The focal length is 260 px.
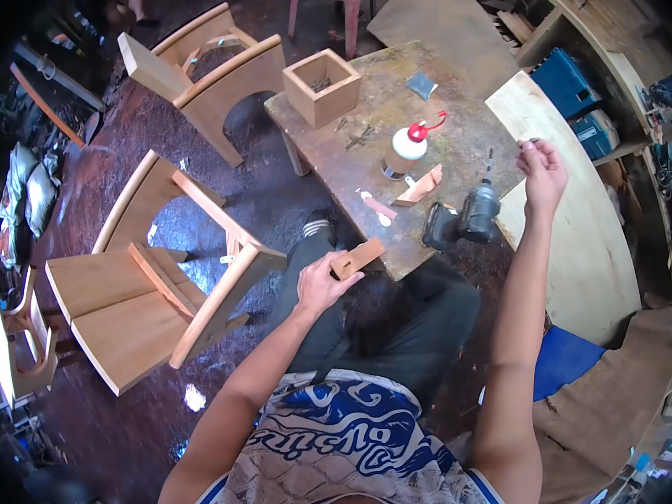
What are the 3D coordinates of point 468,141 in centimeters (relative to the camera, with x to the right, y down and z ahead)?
(37.7, -32.5, 62.5)

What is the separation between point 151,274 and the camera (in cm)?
66.5

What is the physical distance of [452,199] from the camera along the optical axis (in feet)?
1.973

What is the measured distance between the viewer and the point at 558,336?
1017 mm

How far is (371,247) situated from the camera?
1.843 ft

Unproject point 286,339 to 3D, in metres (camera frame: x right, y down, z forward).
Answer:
(-0.090, 0.155, 0.439)

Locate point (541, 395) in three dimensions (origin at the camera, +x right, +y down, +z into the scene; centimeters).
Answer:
(99.0, 68.2, 80.0)

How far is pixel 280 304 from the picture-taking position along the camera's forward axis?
1.788 feet

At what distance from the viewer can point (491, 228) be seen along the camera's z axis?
376 mm

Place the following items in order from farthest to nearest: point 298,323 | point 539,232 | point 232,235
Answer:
point 232,235
point 298,323
point 539,232

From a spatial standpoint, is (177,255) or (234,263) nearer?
(234,263)

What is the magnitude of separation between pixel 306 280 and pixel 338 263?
7.0cm

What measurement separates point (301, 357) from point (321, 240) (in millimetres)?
268

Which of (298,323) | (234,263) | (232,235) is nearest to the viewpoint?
(298,323)

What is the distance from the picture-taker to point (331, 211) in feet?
3.708

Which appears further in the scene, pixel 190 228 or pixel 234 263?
pixel 190 228

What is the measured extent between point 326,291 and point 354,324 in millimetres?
669

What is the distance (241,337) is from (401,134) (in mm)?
1051

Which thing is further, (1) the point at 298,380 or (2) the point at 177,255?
(2) the point at 177,255

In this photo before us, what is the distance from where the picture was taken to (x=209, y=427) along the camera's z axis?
0.878ft

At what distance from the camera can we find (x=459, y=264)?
1133 mm

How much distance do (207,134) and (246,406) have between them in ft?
2.964

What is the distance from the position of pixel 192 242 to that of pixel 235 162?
1.455ft
